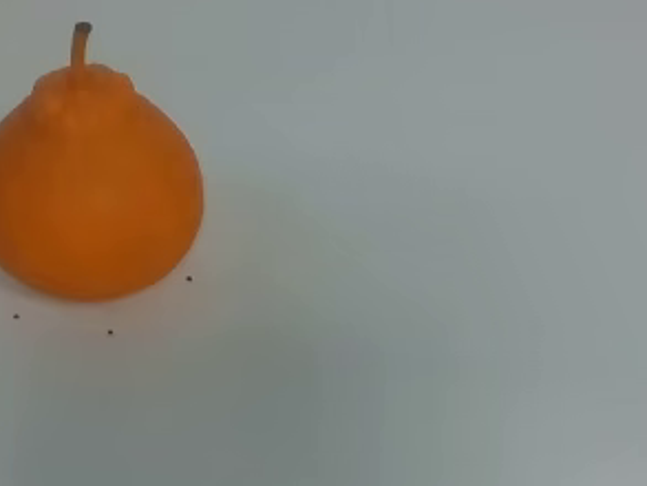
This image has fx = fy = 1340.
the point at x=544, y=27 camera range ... 62.2 cm
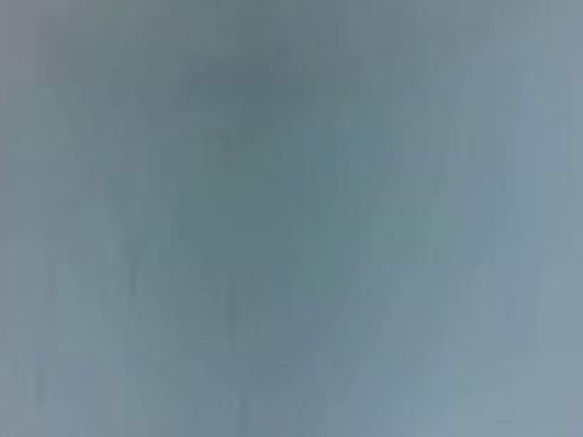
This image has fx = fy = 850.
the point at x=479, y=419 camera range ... 32.9 cm
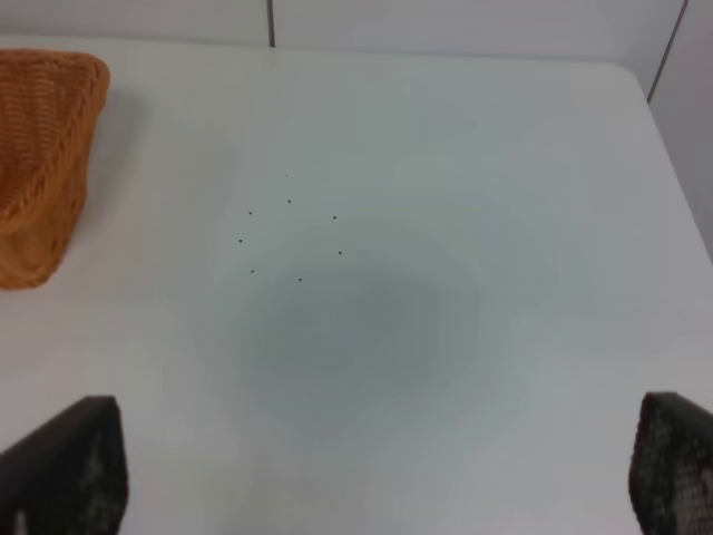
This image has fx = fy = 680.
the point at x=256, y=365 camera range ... 43.9 cm
